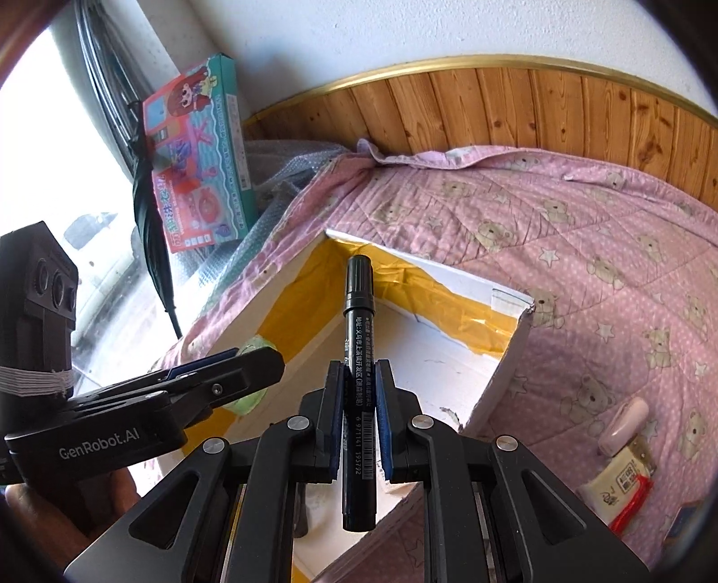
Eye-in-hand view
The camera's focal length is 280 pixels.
whether the point at (310, 383) is farther from the viewer than the point at (206, 203)
a. Yes b. No
b
Straight-line distance, the point at (206, 203) to the point at (173, 259)?
a. 540mm b. 813mm c. 359mm d. 238mm
d
Calculate the distance from the point at (327, 399) to the point at (534, 402).
a. 411mm b. 232mm
b
Distance of the point at (327, 399) from the lens?
a. 185mm b. 375mm c. 92mm d. 758mm
c
